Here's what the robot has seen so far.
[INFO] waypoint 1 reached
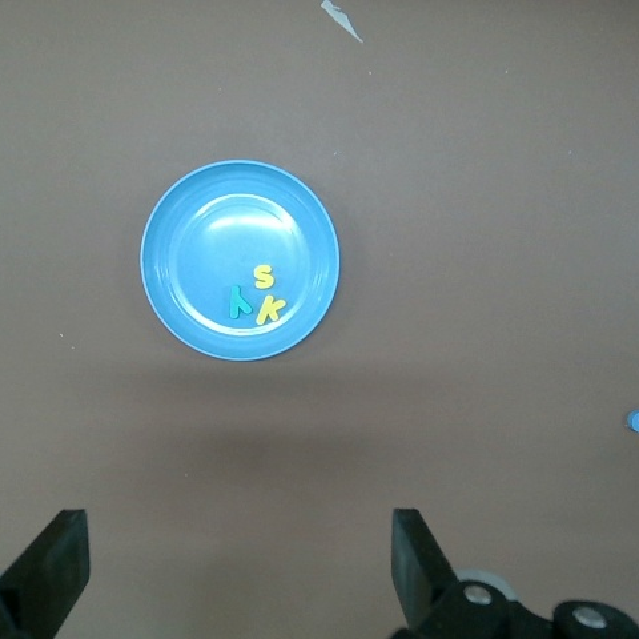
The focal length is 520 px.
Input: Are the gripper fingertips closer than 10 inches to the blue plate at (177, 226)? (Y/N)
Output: N
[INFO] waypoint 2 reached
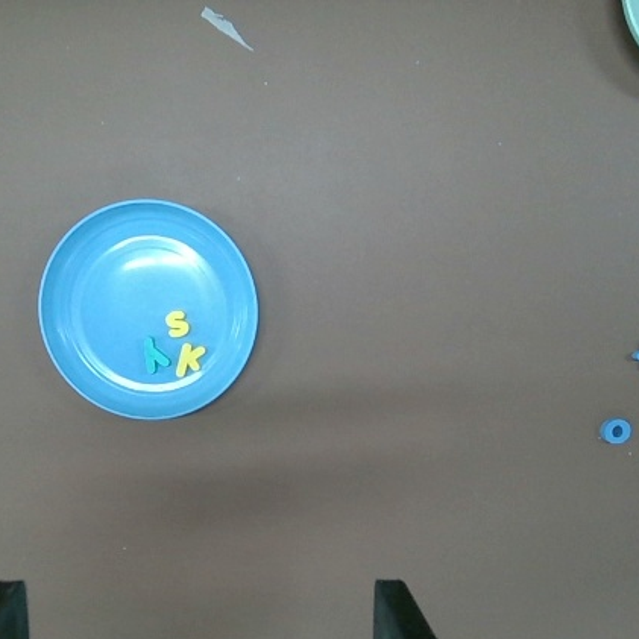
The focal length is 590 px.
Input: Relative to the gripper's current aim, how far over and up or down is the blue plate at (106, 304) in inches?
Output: 4.5 to the left / 3.6 up
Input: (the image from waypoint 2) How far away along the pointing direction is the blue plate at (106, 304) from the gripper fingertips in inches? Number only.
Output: 15.3
